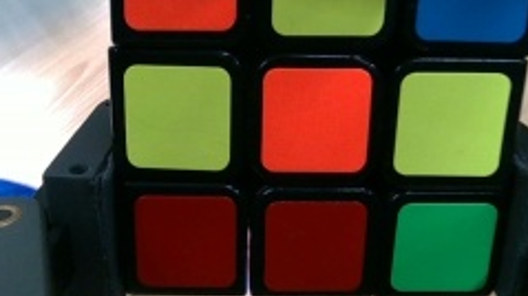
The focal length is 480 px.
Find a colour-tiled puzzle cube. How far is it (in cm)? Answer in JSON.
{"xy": [321, 87], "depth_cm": 7.2}
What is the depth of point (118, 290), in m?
0.08
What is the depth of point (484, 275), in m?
0.08
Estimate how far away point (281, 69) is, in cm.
7.2
